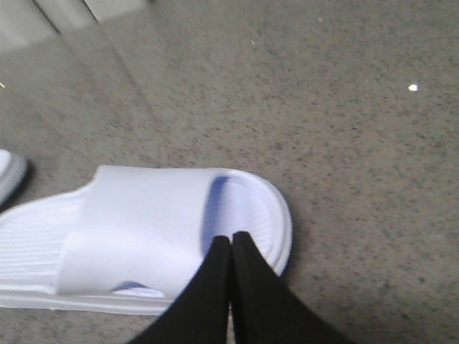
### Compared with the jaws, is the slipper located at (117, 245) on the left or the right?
left

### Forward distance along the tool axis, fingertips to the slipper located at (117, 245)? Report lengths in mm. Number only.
70

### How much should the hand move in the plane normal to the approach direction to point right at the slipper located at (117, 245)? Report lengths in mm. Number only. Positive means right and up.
(-63, -40)

